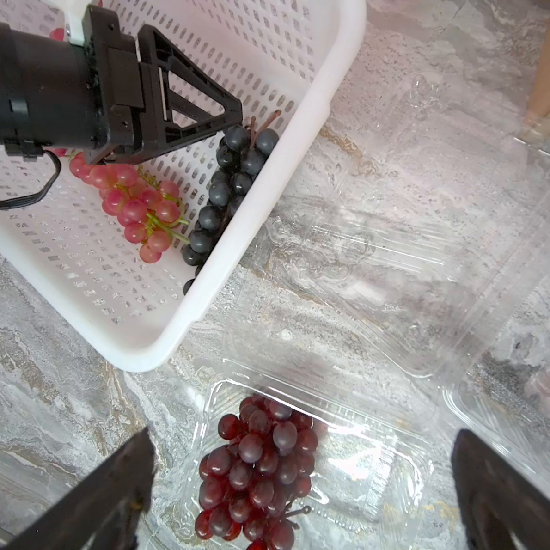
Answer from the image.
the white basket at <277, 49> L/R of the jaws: Left
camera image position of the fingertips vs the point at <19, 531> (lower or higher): Higher
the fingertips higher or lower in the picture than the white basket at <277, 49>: Lower
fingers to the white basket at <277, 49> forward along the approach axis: 0.245 m
